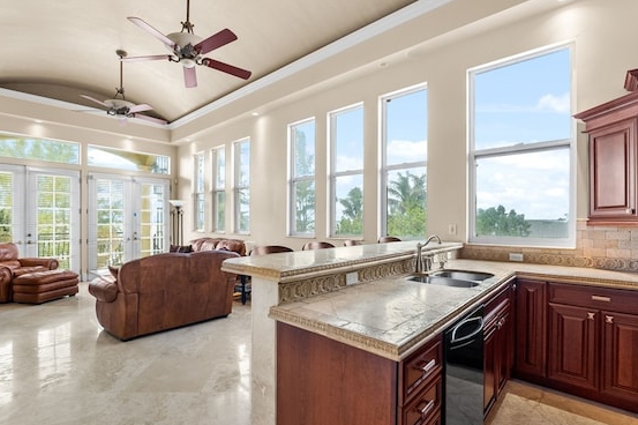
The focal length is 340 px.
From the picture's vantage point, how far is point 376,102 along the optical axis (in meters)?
4.82

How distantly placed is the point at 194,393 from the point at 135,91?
22.7 feet

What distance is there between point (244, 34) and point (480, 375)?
16.5ft

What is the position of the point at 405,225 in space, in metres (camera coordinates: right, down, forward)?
(1.14, 0.18, 4.63)

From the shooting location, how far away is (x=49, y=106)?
662 cm

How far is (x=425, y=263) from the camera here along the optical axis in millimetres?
2750

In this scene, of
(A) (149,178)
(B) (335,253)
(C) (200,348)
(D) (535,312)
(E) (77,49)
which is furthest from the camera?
(A) (149,178)

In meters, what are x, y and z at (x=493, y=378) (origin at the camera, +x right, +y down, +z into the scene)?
(1.17, 1.12, 2.38)

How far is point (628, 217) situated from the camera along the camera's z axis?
2805mm

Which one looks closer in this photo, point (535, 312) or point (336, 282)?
point (336, 282)

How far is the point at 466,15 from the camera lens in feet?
12.1

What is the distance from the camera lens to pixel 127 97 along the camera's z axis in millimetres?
7541

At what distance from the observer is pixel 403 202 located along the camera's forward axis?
467cm

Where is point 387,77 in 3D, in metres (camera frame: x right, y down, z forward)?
(0.90, -1.81, 4.71)

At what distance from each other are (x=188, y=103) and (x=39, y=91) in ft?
9.55

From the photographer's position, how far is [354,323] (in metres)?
1.44

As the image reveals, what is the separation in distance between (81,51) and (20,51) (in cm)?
93

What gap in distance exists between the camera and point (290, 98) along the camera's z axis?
18.9 feet

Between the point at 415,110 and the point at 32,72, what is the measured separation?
702 cm

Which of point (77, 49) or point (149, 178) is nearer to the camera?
point (77, 49)

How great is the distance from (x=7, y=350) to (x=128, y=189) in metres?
5.24

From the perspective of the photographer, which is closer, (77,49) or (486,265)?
(486,265)

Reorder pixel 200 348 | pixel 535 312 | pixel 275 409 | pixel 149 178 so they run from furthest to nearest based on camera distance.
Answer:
pixel 149 178
pixel 200 348
pixel 535 312
pixel 275 409
